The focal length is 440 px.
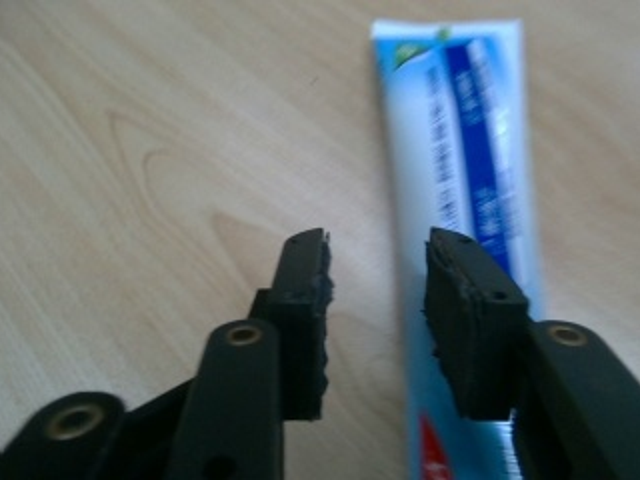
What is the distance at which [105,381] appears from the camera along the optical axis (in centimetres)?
14.6

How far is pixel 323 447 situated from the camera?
0.13 metres

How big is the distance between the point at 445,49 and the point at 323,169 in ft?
0.22

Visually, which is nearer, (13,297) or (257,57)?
(13,297)

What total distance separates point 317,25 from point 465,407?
0.17 m

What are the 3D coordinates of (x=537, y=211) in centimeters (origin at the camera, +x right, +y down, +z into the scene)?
(7.6, -1.0, 14.9)

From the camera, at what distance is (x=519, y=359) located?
2.81 inches

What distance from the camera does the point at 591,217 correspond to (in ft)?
0.48

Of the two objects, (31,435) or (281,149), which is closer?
(31,435)

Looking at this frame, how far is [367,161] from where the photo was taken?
0.540ft

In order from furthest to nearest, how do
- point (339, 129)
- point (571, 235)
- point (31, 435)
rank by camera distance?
point (339, 129), point (571, 235), point (31, 435)

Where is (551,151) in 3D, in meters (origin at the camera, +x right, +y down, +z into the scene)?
(0.085, -0.033, 0.156)

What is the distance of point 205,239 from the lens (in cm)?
16.1

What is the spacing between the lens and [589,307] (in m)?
0.14

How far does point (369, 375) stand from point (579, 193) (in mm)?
97

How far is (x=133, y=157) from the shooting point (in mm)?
180

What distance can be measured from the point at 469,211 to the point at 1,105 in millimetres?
207
